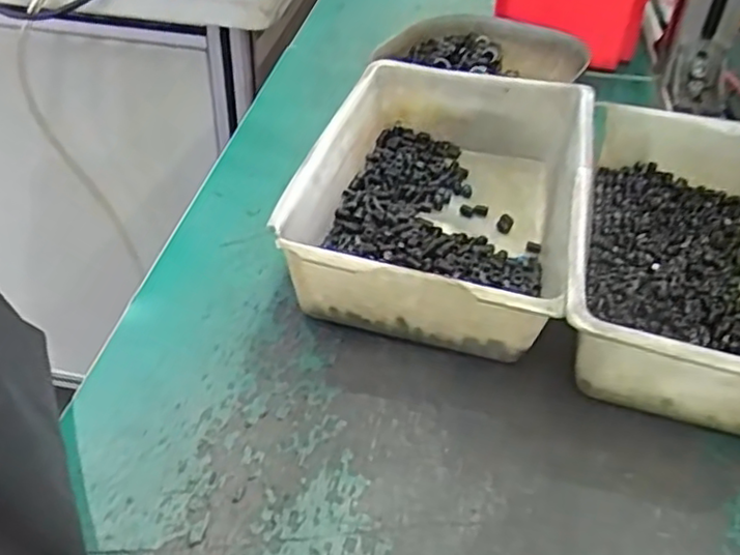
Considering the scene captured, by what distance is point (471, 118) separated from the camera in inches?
17.84

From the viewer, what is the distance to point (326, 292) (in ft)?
1.078

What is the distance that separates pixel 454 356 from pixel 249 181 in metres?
0.181

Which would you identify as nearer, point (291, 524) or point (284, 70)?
point (291, 524)

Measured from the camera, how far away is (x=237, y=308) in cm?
36.0

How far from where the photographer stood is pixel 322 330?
0.348 meters

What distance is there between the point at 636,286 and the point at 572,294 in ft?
0.249

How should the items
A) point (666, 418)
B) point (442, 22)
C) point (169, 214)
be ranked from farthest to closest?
point (169, 214)
point (442, 22)
point (666, 418)

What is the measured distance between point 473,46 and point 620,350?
1.133 feet

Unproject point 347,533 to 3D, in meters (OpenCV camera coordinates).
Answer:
(-0.008, 0.097, 0.267)

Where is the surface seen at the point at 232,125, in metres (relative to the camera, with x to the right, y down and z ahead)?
(-0.150, -0.166, 0.768)

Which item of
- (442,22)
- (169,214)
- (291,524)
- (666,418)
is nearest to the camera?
(291,524)

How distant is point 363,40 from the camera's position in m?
0.641

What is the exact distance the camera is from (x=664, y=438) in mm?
298

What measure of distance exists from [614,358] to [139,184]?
0.714 m

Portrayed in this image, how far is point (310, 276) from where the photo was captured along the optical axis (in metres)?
0.321

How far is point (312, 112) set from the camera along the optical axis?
0.493m

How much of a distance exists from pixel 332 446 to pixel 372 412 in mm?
24

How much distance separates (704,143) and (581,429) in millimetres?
202

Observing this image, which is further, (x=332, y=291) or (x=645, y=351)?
(x=332, y=291)

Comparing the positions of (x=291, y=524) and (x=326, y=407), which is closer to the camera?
(x=291, y=524)

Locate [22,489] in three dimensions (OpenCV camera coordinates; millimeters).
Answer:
(-110, 67, 222)

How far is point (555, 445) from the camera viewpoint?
29.6 cm
